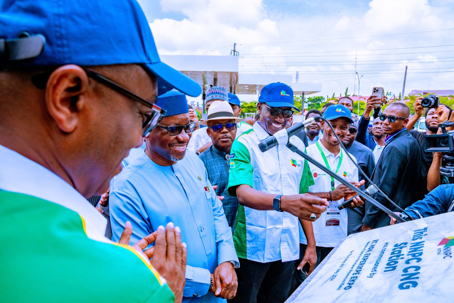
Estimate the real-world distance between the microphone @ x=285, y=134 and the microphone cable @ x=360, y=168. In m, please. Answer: 0.35
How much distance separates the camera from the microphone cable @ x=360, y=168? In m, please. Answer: 1.46
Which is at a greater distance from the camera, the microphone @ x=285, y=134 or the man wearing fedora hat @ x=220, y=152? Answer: man wearing fedora hat
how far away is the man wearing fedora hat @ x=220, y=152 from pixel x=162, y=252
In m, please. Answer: 1.78
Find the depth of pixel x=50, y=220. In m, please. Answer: 0.67
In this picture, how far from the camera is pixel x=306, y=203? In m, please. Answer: 1.61
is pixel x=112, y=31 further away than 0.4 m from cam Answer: yes
